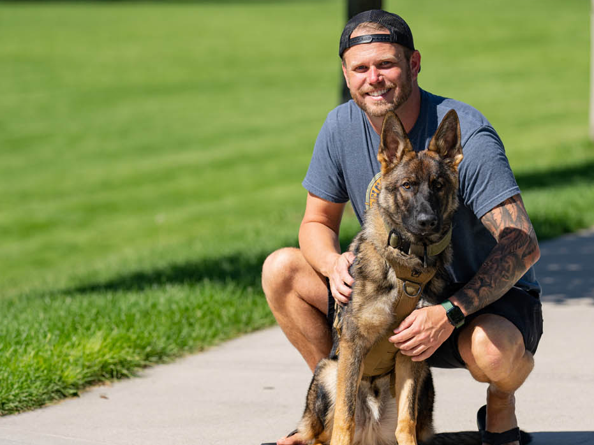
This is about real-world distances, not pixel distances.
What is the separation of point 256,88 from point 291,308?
78.7ft

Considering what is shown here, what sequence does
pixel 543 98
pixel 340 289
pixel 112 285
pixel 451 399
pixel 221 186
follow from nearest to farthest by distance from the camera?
pixel 340 289
pixel 451 399
pixel 112 285
pixel 221 186
pixel 543 98

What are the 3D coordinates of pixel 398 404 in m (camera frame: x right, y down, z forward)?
(0.40, 0.72, 4.57)

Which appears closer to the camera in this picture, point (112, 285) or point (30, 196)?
point (112, 285)

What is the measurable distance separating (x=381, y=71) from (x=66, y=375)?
2467 millimetres

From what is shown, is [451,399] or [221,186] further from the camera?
[221,186]

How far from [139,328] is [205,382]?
0.92m

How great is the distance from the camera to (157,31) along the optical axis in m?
39.1

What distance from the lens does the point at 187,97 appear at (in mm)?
27744

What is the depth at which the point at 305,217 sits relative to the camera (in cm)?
508

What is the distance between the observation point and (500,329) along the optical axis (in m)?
4.51

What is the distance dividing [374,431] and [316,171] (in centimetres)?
113

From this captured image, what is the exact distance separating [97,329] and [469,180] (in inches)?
123

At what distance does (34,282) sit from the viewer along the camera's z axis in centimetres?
1200

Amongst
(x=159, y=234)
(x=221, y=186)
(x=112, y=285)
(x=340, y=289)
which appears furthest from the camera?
(x=221, y=186)

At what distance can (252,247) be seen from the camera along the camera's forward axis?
1068 cm

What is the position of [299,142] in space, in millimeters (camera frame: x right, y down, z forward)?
(47, -1490, 21628)

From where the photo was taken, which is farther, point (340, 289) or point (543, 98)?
point (543, 98)

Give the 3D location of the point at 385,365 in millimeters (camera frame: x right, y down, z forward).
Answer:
(348, 562, 4542)

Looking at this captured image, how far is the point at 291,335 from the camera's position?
513 cm

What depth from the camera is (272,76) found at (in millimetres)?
30440

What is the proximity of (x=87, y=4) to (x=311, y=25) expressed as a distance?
12334 mm

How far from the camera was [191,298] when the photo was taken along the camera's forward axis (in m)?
7.82
